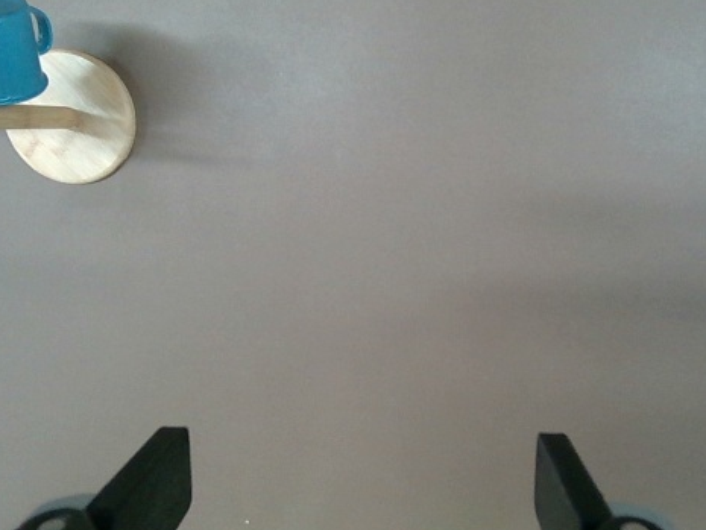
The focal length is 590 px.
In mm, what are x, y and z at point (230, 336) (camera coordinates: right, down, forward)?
(-131, 76, 649)

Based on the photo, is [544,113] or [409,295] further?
[409,295]

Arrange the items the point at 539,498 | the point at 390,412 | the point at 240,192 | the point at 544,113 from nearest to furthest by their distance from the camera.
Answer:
1. the point at 539,498
2. the point at 544,113
3. the point at 240,192
4. the point at 390,412

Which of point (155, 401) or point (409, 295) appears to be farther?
point (155, 401)

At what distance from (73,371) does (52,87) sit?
1.000 ft

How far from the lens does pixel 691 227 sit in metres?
0.566

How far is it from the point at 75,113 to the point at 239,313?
257 millimetres

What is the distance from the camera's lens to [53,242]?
2.121 feet

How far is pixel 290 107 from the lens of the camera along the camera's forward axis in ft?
1.917

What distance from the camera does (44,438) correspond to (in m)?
0.704

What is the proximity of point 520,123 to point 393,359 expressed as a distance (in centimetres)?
27.7

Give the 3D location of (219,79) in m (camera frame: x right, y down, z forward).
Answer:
(-0.131, -0.183, 0.586)

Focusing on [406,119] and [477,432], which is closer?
[406,119]

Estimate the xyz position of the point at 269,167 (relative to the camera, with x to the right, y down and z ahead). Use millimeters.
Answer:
(-83, -99, 601)

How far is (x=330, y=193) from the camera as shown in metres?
0.600

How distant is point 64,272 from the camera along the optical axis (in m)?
0.653

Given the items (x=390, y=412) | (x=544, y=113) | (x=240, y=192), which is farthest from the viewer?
(x=390, y=412)

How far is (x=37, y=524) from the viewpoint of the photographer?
0.117 m

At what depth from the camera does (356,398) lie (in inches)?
25.59

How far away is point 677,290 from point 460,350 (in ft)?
0.764

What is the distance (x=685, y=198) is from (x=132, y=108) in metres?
0.559

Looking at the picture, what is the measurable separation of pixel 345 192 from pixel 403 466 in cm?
31.3

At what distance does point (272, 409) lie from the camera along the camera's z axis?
26.15 inches
